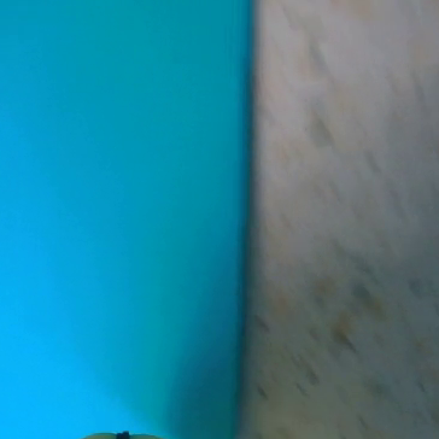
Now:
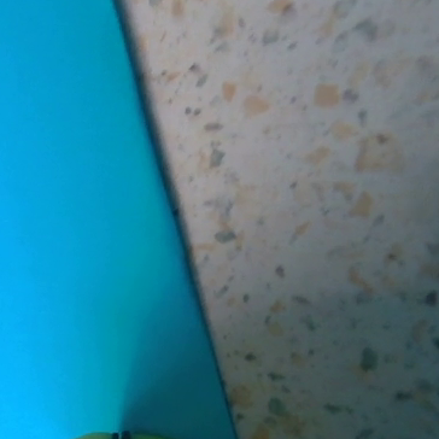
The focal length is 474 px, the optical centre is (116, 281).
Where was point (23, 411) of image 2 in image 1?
[91, 326]
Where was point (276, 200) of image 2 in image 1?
[372, 92]
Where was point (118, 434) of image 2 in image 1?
on the gripper
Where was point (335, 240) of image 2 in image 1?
[430, 125]
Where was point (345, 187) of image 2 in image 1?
out of view
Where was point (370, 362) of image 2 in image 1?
out of view
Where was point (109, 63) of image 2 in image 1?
out of view
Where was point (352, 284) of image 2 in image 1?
out of view
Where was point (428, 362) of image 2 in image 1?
out of view
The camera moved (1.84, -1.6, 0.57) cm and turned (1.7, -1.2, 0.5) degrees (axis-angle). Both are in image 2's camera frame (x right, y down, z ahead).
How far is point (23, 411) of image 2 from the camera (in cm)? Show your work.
In image 1: (91, 326)
Lens distortion: small
With the camera's turn undone = (91, 326) rotated by (-1.7, 1.2, -0.5) degrees = (101, 340)
Disparity in x = 101 - 23 = 78 px
Pixels from centre = 101 - 116 = -15 px
Depth = (focal length × move right - pixels from centre × move ahead) / disparity = (474 × 1.84 - (-15) × 0.57) / 78 = (872.16 - (-8.55)) / 78 = 880.71 / 78 = 11.3 cm
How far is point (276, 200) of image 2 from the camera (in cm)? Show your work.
In image 1: (372, 92)
Lens distortion: small
With the camera's turn undone = (372, 92) rotated by (-1.7, 1.2, -0.5) degrees = (380, 104)
Disparity in x = 380 - 276 = 104 px
Pixels from centre = 380 - 116 = 264 px
Depth = (focal length × move right - pixels from centre × move ahead) / disparity = (474 × 1.84 - 264 × 0.57) / 104 = (872.16 - 150.48) / 104 = 721.68 / 104 = 6.9 cm
